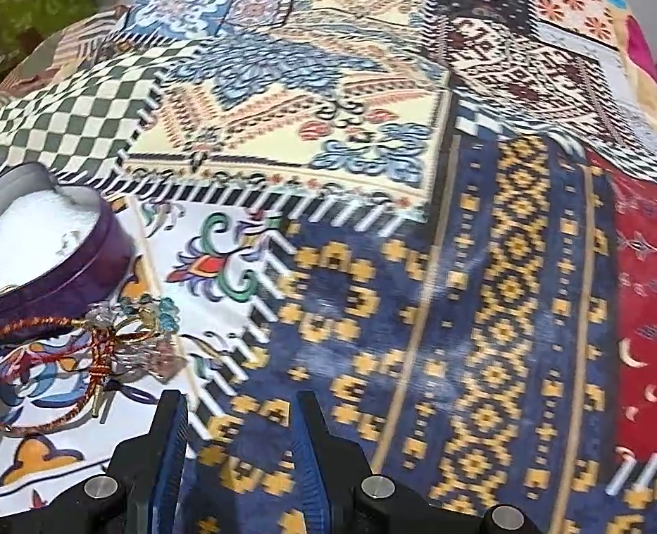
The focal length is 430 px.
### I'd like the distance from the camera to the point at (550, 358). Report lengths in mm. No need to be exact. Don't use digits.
One hundred fifty-four millimetres

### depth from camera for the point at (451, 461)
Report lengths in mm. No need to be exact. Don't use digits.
One hundred forty-one millimetres

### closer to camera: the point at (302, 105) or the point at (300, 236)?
The point at (300, 236)

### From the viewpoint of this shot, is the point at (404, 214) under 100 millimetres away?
No

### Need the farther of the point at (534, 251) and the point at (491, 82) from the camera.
The point at (491, 82)

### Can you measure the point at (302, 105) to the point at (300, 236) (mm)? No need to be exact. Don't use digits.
Seventy-nine millimetres

